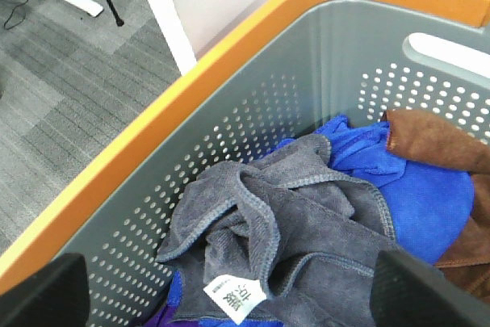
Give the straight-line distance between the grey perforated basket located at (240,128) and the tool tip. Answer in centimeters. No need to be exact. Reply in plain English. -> Distance from the fingertips to the grey perforated basket located at (240,128): 21 centimeters.
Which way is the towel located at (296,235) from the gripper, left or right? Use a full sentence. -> The towel located at (296,235) is positioned to the gripper's right.
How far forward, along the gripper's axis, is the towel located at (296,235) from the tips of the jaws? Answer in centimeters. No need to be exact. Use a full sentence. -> Along the gripper's pointing direction, the towel located at (296,235) lies ahead of the fingertips by 12 centimeters.
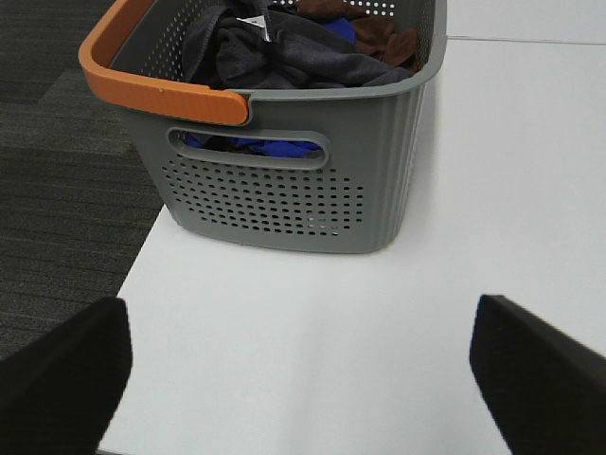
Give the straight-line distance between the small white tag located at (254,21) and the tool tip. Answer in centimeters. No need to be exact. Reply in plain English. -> Distance from the fingertips to the small white tag located at (254,21): 37 centimeters.
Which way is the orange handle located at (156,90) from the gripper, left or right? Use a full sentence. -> The orange handle located at (156,90) is positioned to the gripper's left.
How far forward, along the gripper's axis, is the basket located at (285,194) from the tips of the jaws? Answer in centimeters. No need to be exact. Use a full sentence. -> Along the gripper's pointing direction, the basket located at (285,194) lies ahead of the fingertips by 26 centimeters.
